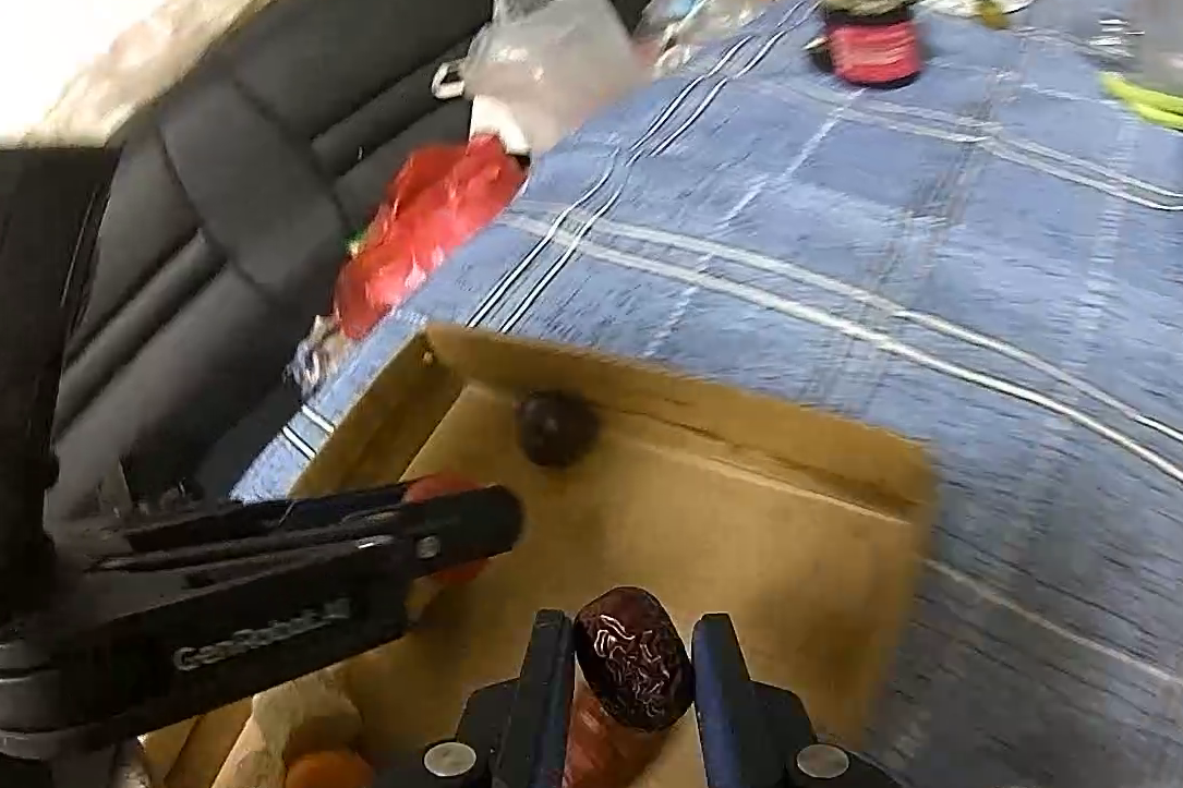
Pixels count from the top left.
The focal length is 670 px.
Look at the dark round fruit at <553, 425>: is the shallow cardboard tray at <788, 519> to its left or its right in the photo?
Right
Is the width of the dark round fruit at <553, 425> smaller than 6.6 cm? Return a boolean.
True
